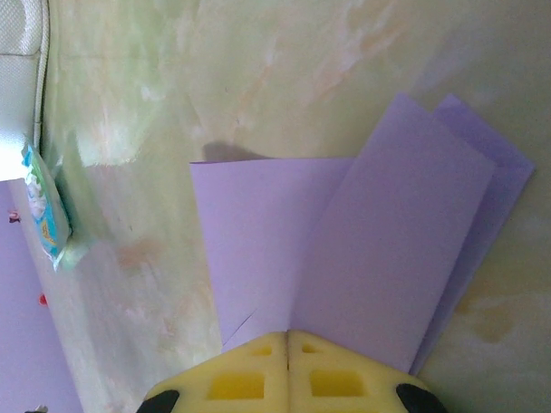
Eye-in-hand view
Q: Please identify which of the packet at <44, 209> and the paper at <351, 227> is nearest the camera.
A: the paper
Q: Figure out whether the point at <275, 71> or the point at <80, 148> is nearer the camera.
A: the point at <275, 71>
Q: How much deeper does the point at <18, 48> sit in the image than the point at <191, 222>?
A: roughly 0.075 metres
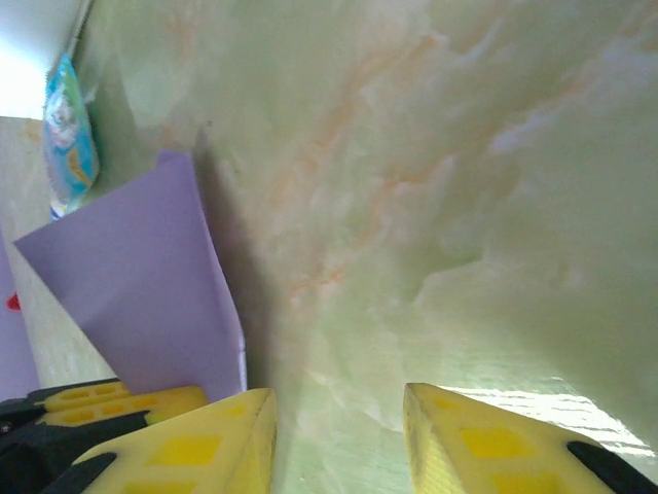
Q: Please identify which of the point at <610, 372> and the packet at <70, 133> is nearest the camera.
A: the point at <610, 372>
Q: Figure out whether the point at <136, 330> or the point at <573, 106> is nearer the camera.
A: the point at <573, 106>
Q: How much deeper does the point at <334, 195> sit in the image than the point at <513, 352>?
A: roughly 0.032 metres
